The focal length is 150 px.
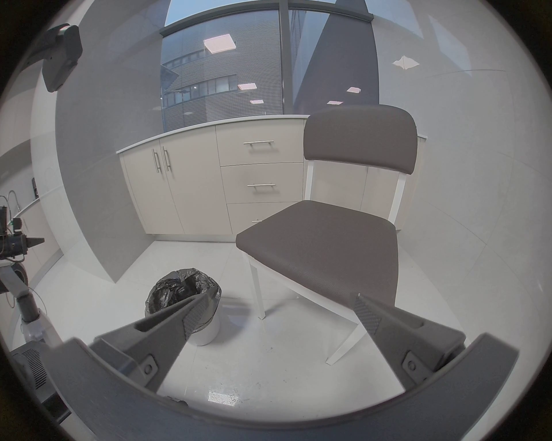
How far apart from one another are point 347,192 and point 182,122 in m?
1.511

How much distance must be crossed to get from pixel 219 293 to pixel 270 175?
609 millimetres

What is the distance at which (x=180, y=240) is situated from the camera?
3.608 feet

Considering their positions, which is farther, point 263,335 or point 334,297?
point 263,335

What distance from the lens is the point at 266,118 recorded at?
631mm

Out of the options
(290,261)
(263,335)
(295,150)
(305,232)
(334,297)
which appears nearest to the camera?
(334,297)

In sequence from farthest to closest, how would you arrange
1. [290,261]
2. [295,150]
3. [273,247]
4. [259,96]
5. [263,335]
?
[259,96]
[295,150]
[263,335]
[273,247]
[290,261]

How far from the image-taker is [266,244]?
0.335 metres

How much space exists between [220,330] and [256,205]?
66.7cm

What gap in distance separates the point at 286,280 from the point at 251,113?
51.61 inches

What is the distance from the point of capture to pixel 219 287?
0.478 meters

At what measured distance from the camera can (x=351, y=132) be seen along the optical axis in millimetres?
410

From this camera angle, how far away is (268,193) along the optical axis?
0.829 m

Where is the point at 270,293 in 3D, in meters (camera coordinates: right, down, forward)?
(-0.025, 0.365, 0.700)

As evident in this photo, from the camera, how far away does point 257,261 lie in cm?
35.8

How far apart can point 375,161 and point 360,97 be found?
111.6cm

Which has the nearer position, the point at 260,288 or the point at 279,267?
the point at 279,267

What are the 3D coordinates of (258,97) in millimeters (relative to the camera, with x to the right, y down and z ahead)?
(-139, -1023, 1010)

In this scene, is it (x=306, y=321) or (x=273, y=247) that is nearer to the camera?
(x=273, y=247)

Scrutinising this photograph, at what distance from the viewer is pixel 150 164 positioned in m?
0.733

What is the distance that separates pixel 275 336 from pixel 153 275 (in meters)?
0.838

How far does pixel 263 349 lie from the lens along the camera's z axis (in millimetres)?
462

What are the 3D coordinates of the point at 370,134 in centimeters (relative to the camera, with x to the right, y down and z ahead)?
(29.6, -26.9, 37.4)
